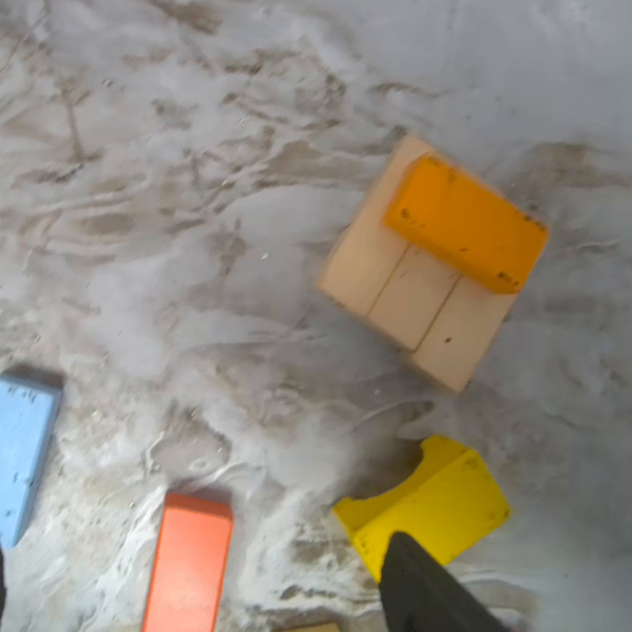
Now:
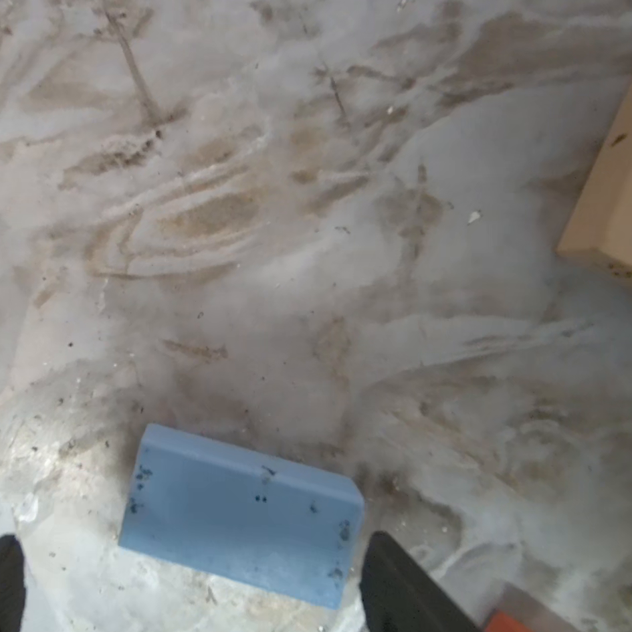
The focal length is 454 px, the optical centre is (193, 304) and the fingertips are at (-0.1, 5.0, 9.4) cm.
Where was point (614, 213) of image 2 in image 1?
[330, 266]
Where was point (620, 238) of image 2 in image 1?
[331, 281]
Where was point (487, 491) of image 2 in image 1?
[249, 429]
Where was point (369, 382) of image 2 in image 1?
[186, 347]
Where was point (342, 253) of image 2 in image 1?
[182, 262]
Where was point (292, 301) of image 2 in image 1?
[147, 287]
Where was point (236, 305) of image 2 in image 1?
[111, 283]
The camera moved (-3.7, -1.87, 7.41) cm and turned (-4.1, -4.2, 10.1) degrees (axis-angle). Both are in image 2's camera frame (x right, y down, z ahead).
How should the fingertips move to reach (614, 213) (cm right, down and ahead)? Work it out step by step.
Match in image 1: (330, 266)
Lens distortion: small
Corrected for the turn = (330, 266) rotated by (4.1, 4.2, -10.1) degrees = (357, 204)
Disparity in x = 357 - 614 = -257 px
Pixels from centre = 357 - 193 = 164 px
Depth = (focal length * move right - pixels from centre * move ahead) / disparity = (454 * (-3.7) - 164 * 7.41) / (-257) = (-1679.8 - 1215.24) / (-257) = -2895.04 / (-257) = 11.3 cm
Right of the camera: about 10.5 cm
Down from the camera: about -2.1 cm
From the fingertips = (right, down, depth) - fingertips = (10.5, -2.1, 11.3) - (-0.1, 5.0, 9.4) = (10.6, -7.1, 1.9) cm
If I closed now, would that point be between the fingertips? no
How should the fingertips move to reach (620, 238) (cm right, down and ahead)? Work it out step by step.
Match in image 1: (331, 281)
Lens distortion: small
Corrected for the turn = (331, 281) rotated by (4.1, 4.2, -10.1) degrees = (360, 220)
Disparity in x = 360 - 620 = -260 px
Pixels from centre = 360 - 193 = 167 px
Depth = (focal length * move right - pixels from centre * move ahead) / disparity = (454 * (-3.7) - 167 * 7.41) / (-260) = (-1679.8 - 1237.47) / (-260) = -2917.27 / (-260) = 11.2 cm
Right of the camera = (x - centre x) * depth / focal length = (620 - 193) * 11.2 / 454 = 10.5 cm
Down from the camera = (y - centre y) * depth / focal length = (238 - 304) * 11.2 / 454 = -1.6 cm
From the fingertips = (right, down, depth) - fingertips = (10.5, -1.6, 11.2) - (-0.1, 5.0, 9.4) = (10.6, -6.6, 1.8) cm
If I closed now, would that point be between the fingertips? no
